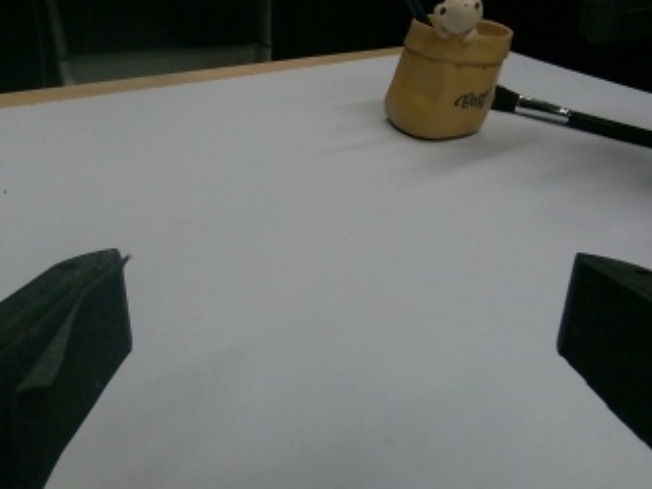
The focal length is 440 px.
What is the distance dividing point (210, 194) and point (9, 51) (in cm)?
151.2

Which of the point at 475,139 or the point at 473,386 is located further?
the point at 475,139

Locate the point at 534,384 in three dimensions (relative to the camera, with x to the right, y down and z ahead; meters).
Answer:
(0.080, 0.054, 0.175)

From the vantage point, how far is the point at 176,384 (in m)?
0.155

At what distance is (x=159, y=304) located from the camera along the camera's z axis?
0.602 ft

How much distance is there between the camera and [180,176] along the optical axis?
0.272 metres

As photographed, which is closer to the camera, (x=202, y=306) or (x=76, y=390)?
(x=76, y=390)

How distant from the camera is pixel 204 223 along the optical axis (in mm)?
235

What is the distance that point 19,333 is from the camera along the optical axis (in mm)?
58

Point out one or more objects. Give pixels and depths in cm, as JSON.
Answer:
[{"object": "pot", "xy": [447, 76], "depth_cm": 32.1}]

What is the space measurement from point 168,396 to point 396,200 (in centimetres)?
17.7

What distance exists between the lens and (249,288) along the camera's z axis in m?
0.199

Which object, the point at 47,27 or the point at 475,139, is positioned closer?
the point at 475,139

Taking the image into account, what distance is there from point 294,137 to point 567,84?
366 millimetres

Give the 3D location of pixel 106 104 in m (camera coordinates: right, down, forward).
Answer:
(-0.179, -0.114, 0.350)

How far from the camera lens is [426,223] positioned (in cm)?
25.9

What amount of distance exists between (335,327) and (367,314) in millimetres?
17

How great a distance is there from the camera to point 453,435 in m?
0.153
